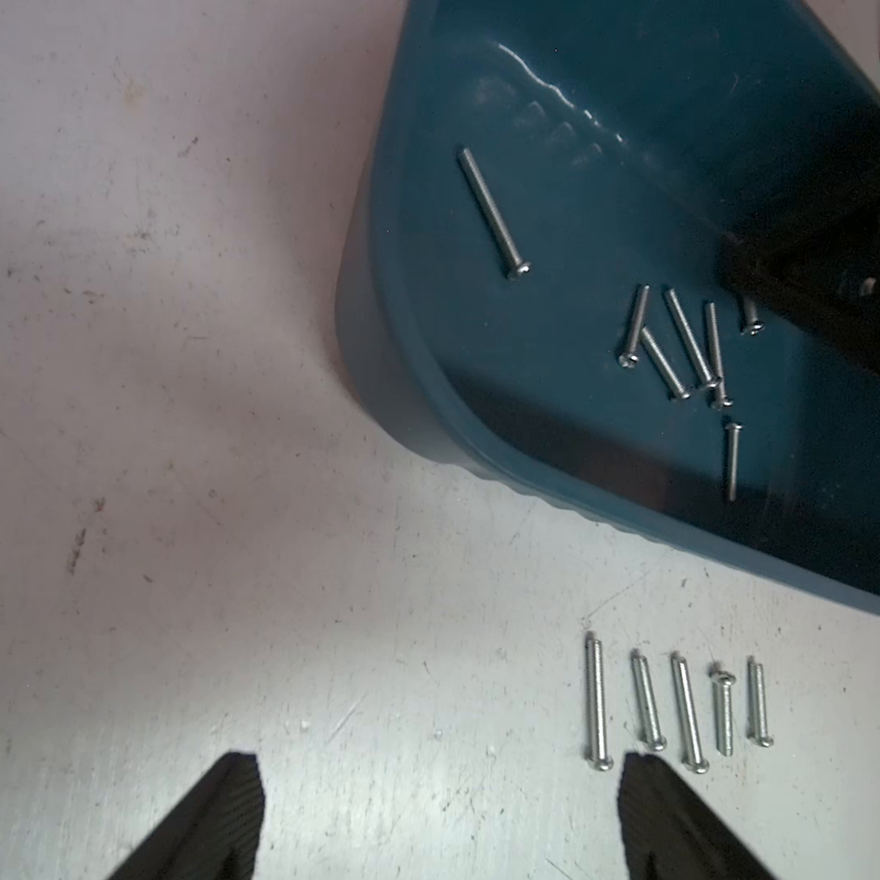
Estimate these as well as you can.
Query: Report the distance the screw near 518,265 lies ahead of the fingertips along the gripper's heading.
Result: 136mm
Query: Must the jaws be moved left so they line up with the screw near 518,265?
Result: no
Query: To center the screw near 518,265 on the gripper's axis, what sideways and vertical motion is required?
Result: right 29mm; up 65mm
